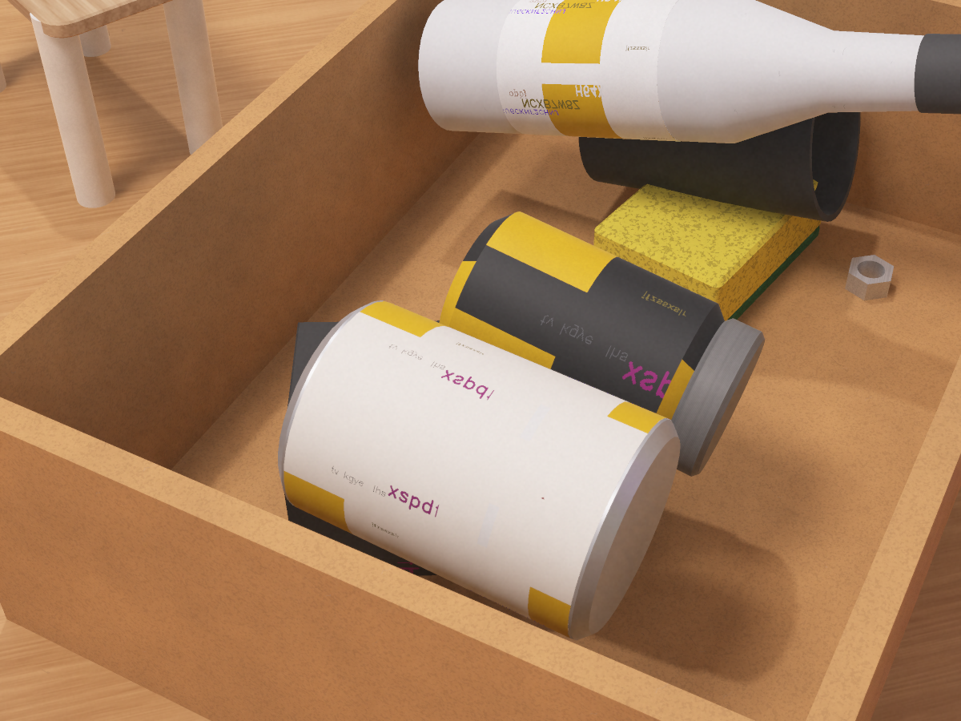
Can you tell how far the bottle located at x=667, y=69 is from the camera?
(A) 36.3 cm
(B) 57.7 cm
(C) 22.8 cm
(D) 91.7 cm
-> B
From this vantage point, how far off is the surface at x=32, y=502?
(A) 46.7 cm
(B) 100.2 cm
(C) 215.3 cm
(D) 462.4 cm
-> A
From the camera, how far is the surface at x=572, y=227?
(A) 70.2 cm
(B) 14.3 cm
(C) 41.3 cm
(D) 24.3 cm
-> A
